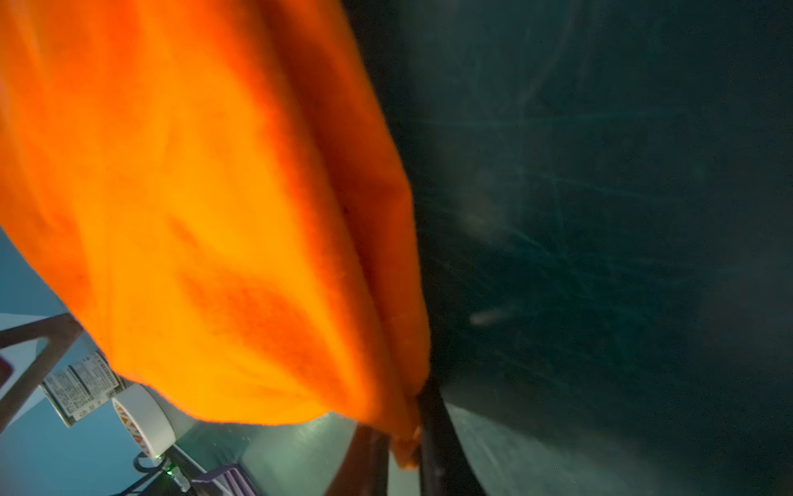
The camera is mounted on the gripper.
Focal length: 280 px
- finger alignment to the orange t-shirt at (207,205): left by 42 millimetres and up by 64 millimetres
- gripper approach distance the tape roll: 150 millimetres
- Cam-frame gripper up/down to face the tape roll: down
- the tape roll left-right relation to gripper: left
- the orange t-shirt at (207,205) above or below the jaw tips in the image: above
